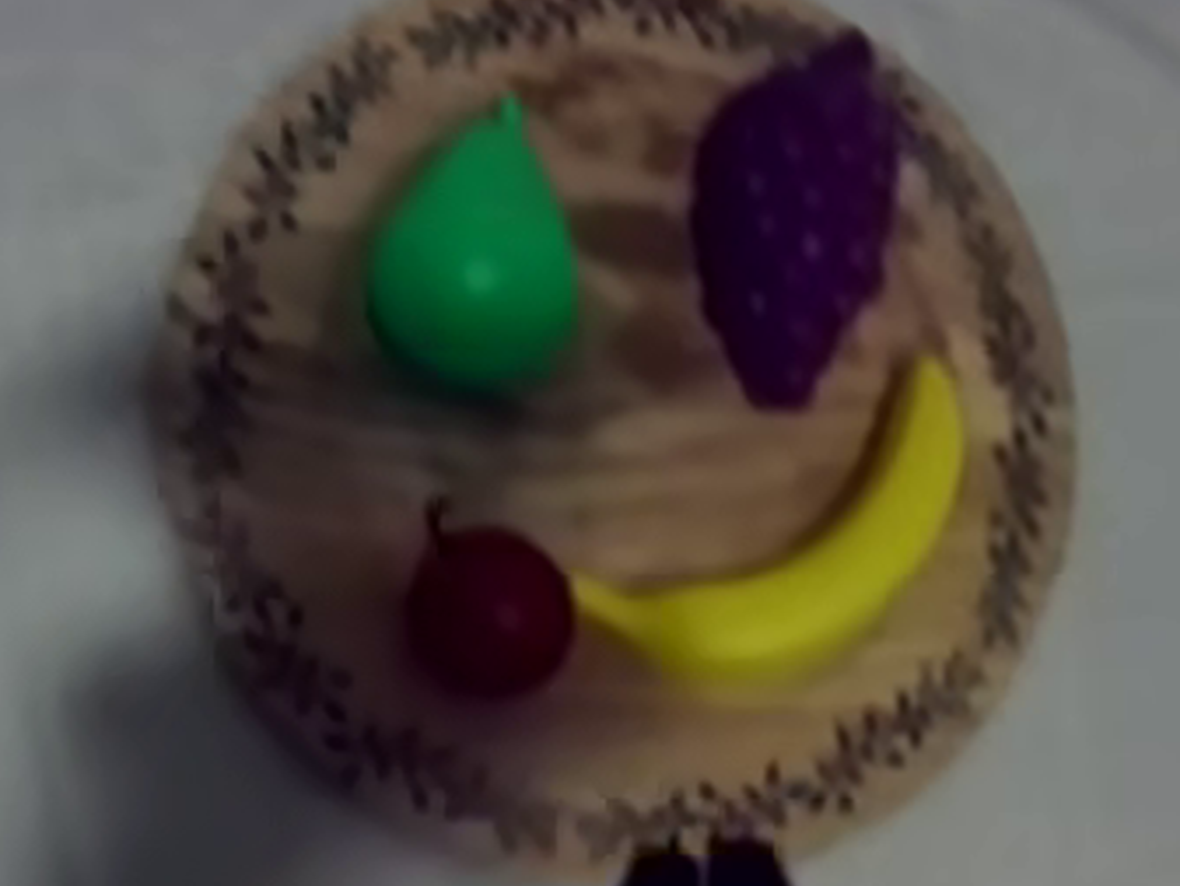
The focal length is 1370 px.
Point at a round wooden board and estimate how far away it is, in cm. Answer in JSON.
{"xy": [674, 485], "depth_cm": 43.4}
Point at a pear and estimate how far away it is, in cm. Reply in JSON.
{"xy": [467, 260], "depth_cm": 36.7}
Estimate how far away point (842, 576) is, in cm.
41.5
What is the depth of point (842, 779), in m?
0.438
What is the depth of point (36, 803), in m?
0.361
